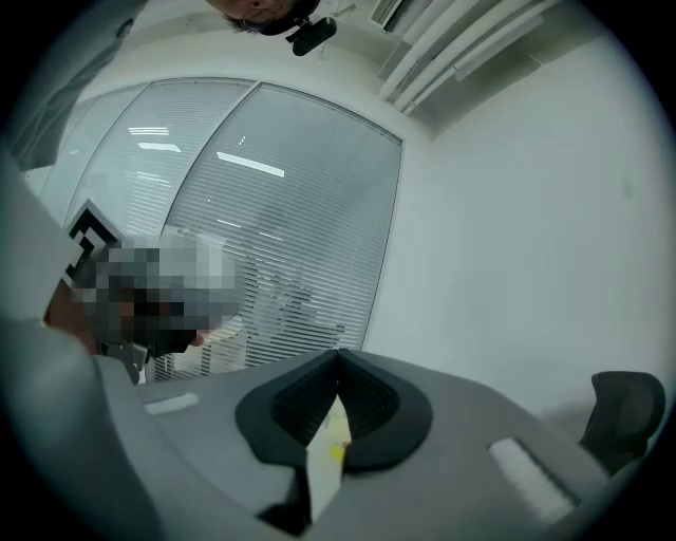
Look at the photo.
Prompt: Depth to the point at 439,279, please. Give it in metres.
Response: 0.704 metres

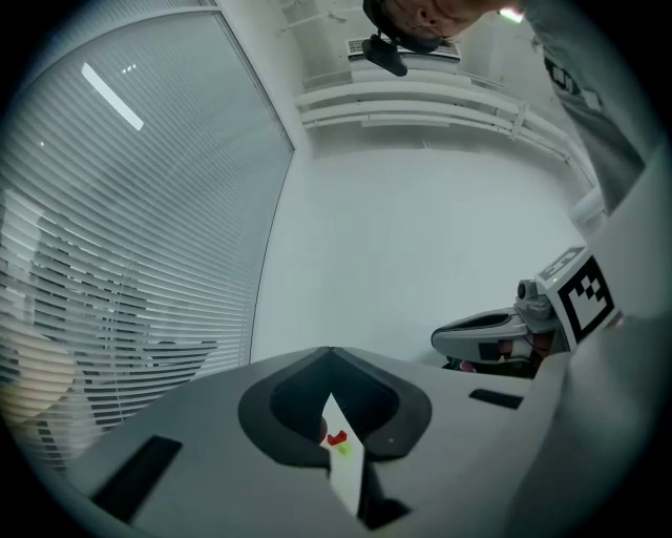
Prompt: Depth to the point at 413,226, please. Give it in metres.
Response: 0.905 metres

